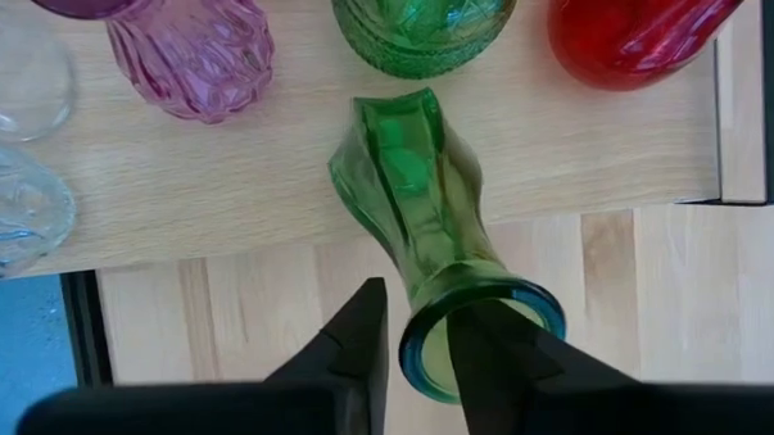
Relative to the gripper, the red vase @ (624, 40) is on the right.
In the image, the sideways direction toward the pink vase @ (194, 49) for the gripper is left.
The red vase @ (624, 40), when compared with the green vase @ (416, 37) in the photo, sits on the right.
